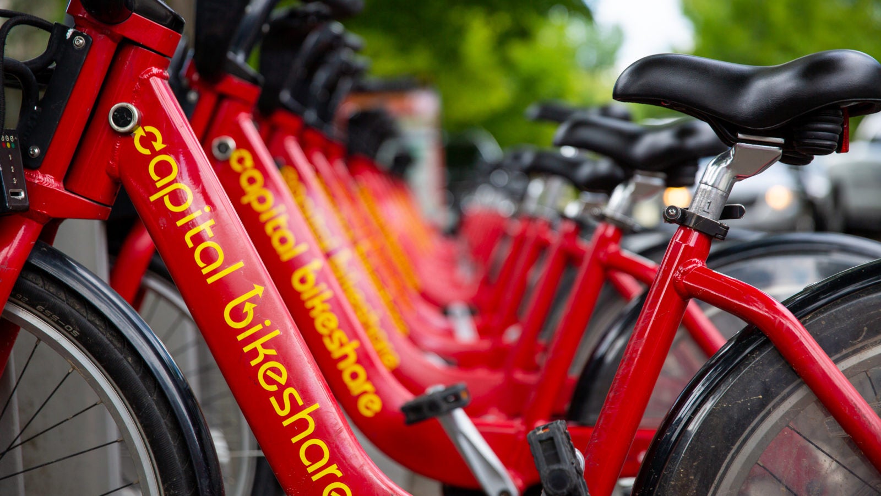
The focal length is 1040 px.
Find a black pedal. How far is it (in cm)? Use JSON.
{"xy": [435, 403], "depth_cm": 132.0}
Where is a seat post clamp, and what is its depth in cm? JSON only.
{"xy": [703, 221], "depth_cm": 105.1}
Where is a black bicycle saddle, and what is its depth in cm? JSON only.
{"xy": [640, 140], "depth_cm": 142.4}
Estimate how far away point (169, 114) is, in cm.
107.8
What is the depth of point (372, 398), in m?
1.417
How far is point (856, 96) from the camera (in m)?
0.971
